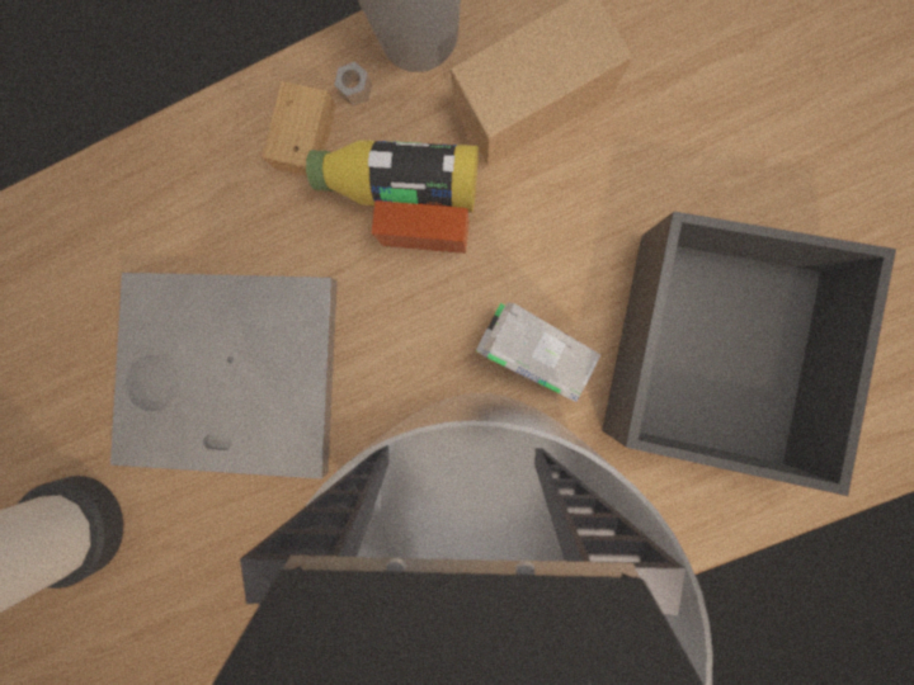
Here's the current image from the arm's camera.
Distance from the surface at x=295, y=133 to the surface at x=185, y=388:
0.233 metres
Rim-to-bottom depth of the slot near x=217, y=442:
0.005 metres
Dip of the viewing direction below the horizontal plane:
86 degrees
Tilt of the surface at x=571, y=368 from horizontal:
28 degrees
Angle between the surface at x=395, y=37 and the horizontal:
83 degrees
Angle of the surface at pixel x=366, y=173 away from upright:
66 degrees
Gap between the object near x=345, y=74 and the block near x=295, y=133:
0.009 metres
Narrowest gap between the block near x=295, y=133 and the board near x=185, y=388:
0.089 metres
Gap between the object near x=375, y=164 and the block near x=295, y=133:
0.007 metres
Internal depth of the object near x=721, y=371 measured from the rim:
0.045 metres
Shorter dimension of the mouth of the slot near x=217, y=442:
0.013 metres
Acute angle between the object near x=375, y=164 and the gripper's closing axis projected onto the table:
5 degrees
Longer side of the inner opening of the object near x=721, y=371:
0.151 metres
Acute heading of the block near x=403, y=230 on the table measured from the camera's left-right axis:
6 degrees
